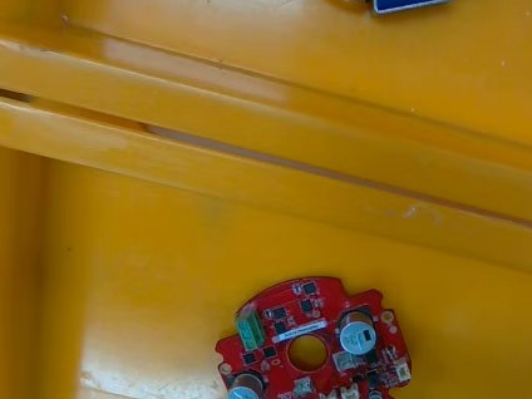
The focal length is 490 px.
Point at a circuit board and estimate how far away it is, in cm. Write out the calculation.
Position in the image: (257, 372)
Opposite edges: (224, 384), (404, 344)
Span in the image = sqrt((404 - 224)^2 + (384 - 344)^2) = 184 px
Real span: about 9.2 cm
Distance from the camera = focal length * real span / span in the image = 490 * 9.2 / 184 = 24.5 cm
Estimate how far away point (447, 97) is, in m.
0.204
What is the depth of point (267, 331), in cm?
24.1
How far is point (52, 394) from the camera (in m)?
0.268
